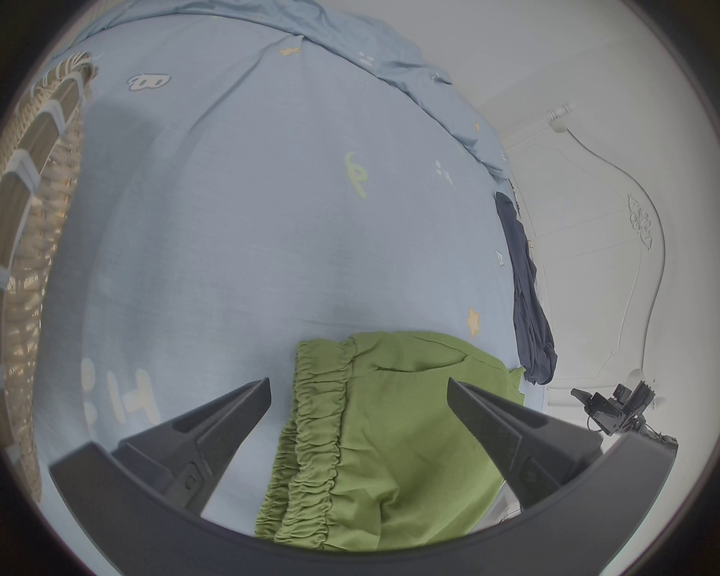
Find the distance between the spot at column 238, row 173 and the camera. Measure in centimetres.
The camera is 10.2 centimetres from the spot at column 238, row 173.
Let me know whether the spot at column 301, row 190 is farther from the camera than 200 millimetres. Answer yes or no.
No.
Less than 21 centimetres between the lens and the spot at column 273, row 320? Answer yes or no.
Yes.
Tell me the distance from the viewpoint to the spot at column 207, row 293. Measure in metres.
Depth: 0.084 metres.
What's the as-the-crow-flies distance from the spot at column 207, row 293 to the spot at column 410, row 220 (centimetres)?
That's roughly 18.4 centimetres.
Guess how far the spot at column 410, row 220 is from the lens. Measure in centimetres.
About 19.1 centimetres.
